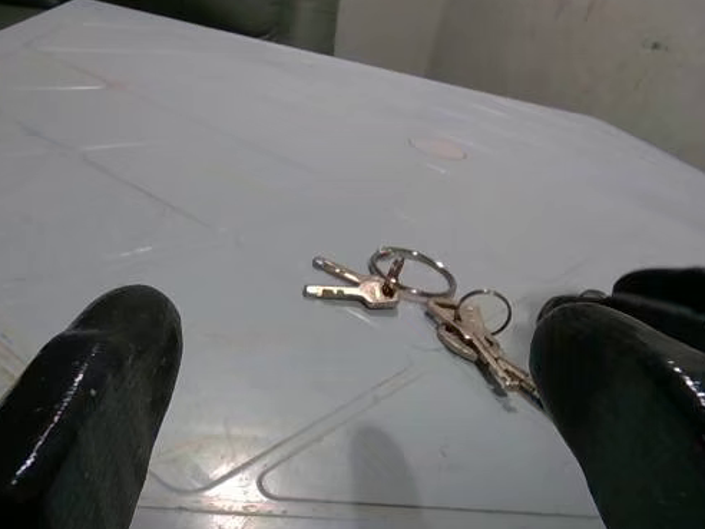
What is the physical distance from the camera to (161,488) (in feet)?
0.462

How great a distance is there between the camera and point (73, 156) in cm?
29.7

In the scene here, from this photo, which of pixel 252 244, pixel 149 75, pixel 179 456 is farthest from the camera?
pixel 149 75

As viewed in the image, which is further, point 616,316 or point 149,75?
point 149,75

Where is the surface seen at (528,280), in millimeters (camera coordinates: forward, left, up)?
(298, -89, -8)

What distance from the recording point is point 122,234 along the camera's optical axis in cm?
24.0

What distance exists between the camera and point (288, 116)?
18.44 inches

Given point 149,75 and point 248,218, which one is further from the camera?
point 149,75

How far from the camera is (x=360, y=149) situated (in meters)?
0.436

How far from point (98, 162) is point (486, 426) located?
0.233 metres

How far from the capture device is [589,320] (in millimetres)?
91

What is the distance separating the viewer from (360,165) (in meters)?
0.401

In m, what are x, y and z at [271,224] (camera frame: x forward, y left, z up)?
(0.282, 0.040, 0.020)

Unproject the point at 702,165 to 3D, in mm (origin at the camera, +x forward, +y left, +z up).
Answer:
(863, -507, 144)

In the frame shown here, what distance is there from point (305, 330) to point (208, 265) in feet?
0.173

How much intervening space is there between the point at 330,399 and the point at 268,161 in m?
0.213

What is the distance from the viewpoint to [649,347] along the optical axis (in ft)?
0.256

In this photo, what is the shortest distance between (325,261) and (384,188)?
126 millimetres

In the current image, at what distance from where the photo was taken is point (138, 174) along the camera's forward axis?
0.974 ft

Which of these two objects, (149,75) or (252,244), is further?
(149,75)

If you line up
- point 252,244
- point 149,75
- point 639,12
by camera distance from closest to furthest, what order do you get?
1. point 252,244
2. point 149,75
3. point 639,12

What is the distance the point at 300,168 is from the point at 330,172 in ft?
0.067
